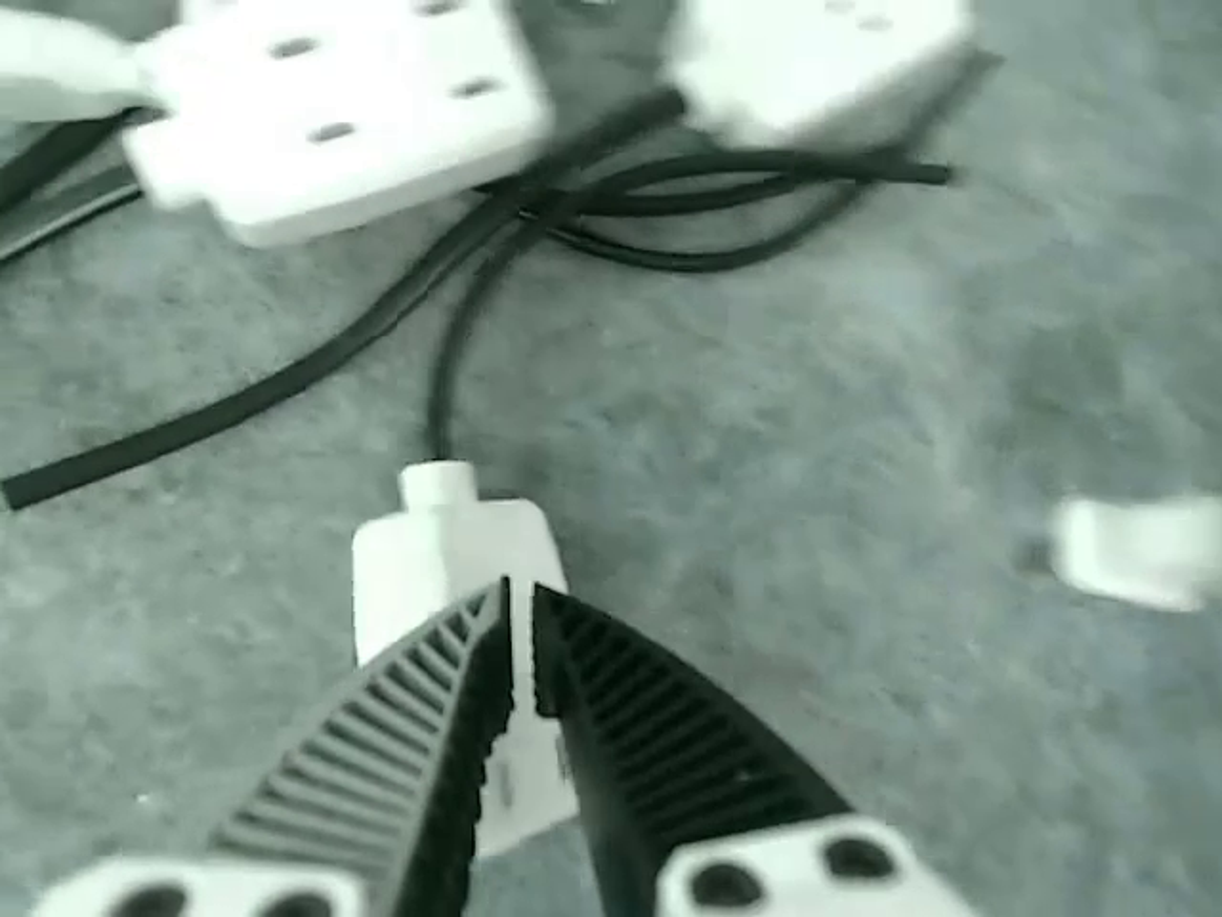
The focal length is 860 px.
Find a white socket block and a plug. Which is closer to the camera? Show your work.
White socket block: at (325, 115), depth ≈ 12.0 cm
Plug: at (833, 75), depth ≈ 15.2 cm
Compare the depths: 12.0 < 15.2
Answer: white socket block
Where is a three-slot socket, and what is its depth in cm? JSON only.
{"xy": [298, 46], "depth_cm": 11.9}
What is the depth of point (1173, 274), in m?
0.19
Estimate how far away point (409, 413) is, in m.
0.15
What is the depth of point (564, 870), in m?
0.15
